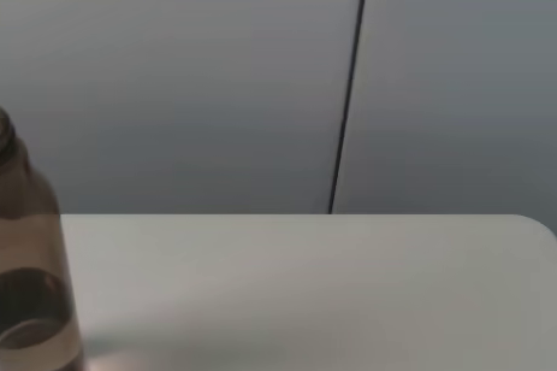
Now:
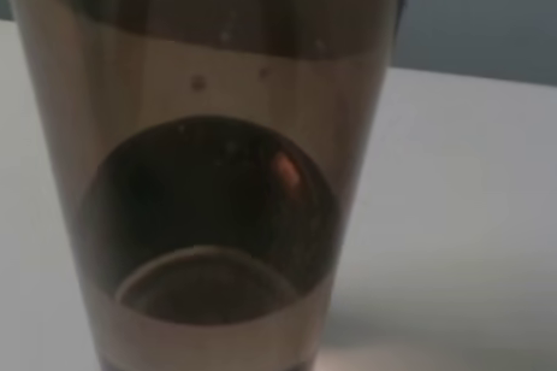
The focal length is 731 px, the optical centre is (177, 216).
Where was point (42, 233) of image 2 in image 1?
out of view
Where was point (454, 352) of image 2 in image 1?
[156, 346]
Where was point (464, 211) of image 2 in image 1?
[167, 278]
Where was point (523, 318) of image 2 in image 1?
[189, 326]
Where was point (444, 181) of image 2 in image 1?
[158, 263]
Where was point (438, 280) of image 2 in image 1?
[152, 314]
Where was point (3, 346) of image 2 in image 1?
out of view
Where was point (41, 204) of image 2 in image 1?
out of view
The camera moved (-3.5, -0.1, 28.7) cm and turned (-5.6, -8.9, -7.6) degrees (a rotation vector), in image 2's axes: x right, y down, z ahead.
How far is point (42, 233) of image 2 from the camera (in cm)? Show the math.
Match in image 1: out of view, so can't triangulate
Estimated depth ≈ 28.4 cm
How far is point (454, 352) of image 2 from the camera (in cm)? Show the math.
Match in image 1: (156, 346)
Lens distortion: small
Corrected for the turn = (156, 346) rotated by (5.6, 8.9, 7.6) degrees = (257, 278)
Disparity in x = 257 - 454 = -197 px
Pixels from centre = 257 - 177 = 80 px
Depth = (focal length · move right - pixels from centre · move ahead) / disparity = (731 · (-3.5) - 80 · 28.7) / (-197) = (-2558.5 - 2296) / (-197) = -4854.5 / (-197) = 24.6 cm
